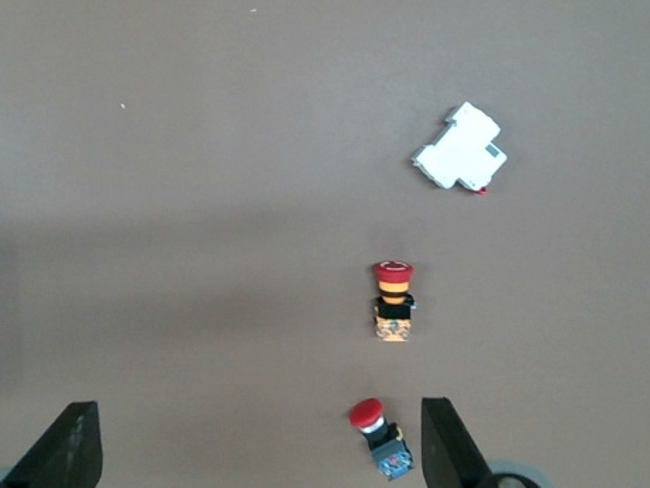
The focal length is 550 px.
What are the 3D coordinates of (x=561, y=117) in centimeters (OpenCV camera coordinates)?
(23.9, -12.8, 55.6)

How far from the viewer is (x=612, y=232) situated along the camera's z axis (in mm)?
575

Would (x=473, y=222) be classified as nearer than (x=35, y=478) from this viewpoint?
No

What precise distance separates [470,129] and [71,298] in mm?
453

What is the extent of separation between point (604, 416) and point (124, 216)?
554 mm

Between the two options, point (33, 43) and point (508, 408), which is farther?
point (508, 408)

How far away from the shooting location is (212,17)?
538 mm

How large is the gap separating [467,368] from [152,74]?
0.45 meters

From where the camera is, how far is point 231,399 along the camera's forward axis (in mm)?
603

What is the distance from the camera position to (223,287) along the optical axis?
0.58 meters

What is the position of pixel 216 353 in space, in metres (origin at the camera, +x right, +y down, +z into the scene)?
(-0.118, 0.118, 0.594)

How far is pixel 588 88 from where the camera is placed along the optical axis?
0.55m

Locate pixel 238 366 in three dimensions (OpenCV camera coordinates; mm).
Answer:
(-94, 132, 597)

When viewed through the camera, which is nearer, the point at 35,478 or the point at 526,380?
the point at 35,478

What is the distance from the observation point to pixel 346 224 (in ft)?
1.88

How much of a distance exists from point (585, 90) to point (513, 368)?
296mm

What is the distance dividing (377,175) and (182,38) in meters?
0.24

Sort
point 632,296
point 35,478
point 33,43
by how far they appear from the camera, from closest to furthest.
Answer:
point 35,478 → point 33,43 → point 632,296

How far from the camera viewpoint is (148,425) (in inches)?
23.92

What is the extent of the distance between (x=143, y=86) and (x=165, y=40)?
0.05 metres

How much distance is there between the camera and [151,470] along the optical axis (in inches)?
24.26

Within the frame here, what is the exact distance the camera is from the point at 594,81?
55.0 centimetres

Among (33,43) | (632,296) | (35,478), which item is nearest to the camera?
(35,478)
